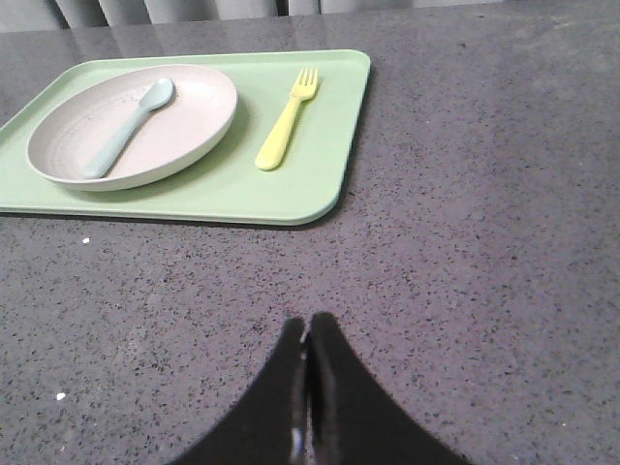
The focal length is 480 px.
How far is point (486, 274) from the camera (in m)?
0.297
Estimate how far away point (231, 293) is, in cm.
31.5
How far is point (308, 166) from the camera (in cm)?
39.9
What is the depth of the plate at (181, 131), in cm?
42.1
